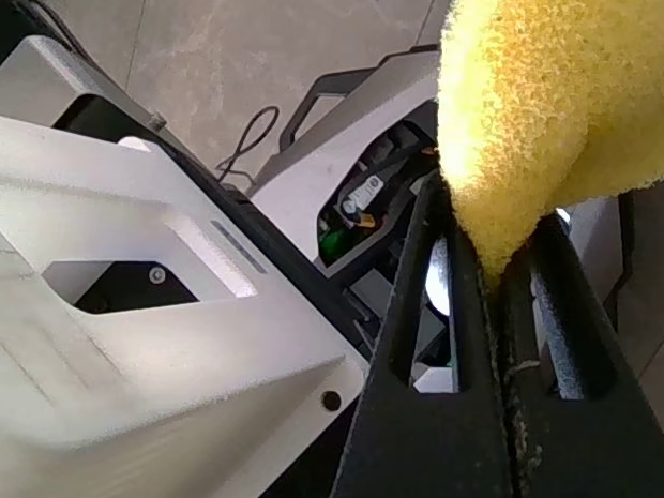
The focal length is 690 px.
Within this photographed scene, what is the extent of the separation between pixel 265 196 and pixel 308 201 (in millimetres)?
82

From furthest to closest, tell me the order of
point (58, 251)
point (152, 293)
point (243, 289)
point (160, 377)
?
point (152, 293) → point (243, 289) → point (58, 251) → point (160, 377)

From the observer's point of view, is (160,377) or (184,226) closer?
(160,377)

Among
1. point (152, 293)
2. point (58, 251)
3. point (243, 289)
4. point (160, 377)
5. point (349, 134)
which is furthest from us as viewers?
point (349, 134)

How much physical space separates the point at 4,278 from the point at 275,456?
225mm

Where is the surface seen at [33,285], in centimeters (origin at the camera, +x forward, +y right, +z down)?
(21.5, -8.8, 1.0)

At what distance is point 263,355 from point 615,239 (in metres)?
0.90

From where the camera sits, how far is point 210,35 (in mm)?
1565

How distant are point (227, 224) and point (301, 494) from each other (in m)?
0.16

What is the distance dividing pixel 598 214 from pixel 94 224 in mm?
877

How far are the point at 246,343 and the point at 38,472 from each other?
0.13 meters

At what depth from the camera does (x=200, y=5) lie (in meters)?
1.56

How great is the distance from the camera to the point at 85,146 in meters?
0.34

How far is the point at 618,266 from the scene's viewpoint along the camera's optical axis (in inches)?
42.96

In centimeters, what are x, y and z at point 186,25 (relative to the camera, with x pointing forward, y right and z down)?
(159.7, -33.2, -51.6)

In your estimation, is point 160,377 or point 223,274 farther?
point 223,274

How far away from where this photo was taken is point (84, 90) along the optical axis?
429mm

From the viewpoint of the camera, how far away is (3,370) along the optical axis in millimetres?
178

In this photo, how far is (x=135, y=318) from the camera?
0.800 ft

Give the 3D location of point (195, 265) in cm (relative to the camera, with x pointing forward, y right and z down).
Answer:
(38.4, -7.3, 0.8)

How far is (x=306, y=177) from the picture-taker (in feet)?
4.02

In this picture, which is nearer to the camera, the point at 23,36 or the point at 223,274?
the point at 223,274

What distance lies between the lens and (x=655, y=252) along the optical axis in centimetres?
111.4
